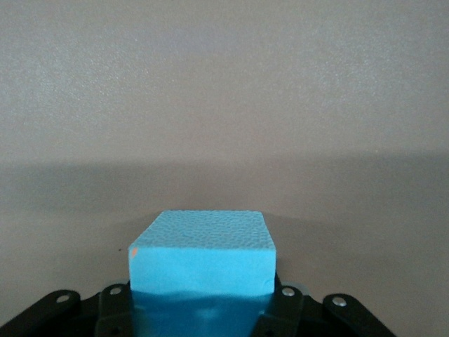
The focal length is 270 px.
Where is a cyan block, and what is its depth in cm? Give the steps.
Location: (206, 253)
Edge pixels: (129, 253), (275, 253)
Apparent size = 275 - 129 = 146 px
Physical size ≈ 5.8 cm
Depth = focal length × physical size / apparent size = 270 × 5.8 / 146 = 10.7 cm
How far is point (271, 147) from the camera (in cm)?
15.3
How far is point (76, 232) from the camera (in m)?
0.168
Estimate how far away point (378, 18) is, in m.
0.140
